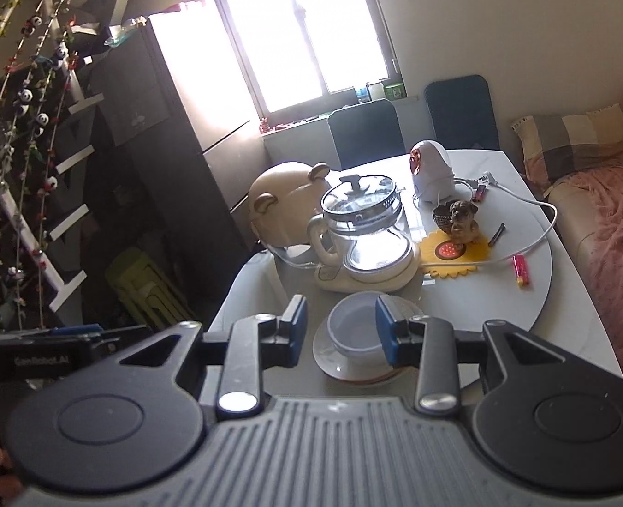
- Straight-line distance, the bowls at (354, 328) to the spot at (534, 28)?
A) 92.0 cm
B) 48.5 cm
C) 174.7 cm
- C) 174.7 cm
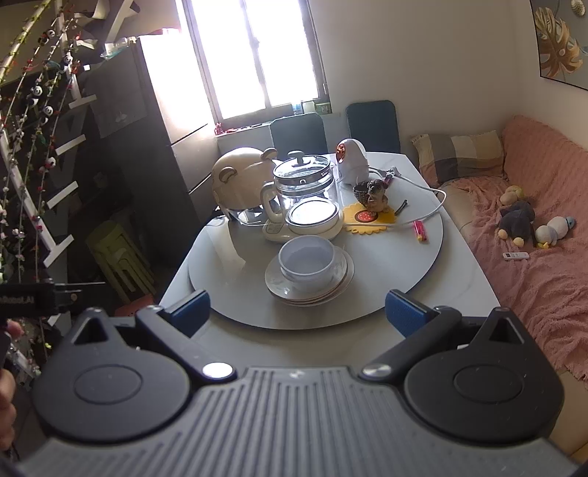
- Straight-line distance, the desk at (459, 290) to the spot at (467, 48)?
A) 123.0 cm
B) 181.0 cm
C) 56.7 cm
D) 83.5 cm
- B) 181.0 cm
